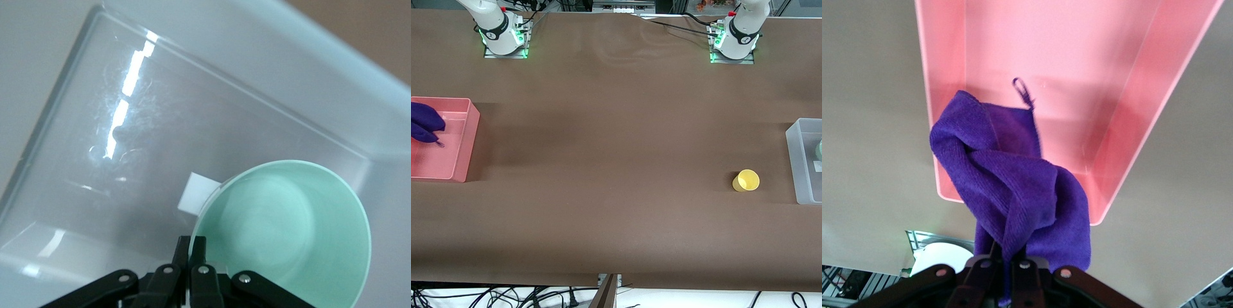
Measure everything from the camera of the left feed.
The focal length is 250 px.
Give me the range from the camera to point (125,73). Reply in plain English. Point (125,73) sits 21.0 centimeters from the camera.
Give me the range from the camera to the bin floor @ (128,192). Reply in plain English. The bin floor @ (128,192) sits 22.3 centimeters from the camera.
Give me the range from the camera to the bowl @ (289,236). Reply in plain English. The bowl @ (289,236) sits 22.3 centimeters from the camera.
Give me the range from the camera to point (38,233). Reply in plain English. Point (38,233) sits 21.1 centimeters from the camera.
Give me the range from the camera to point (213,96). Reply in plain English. Point (213,96) sits 23.0 centimeters from the camera.
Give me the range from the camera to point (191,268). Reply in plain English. Point (191,268) sits 12.7 centimeters from the camera.
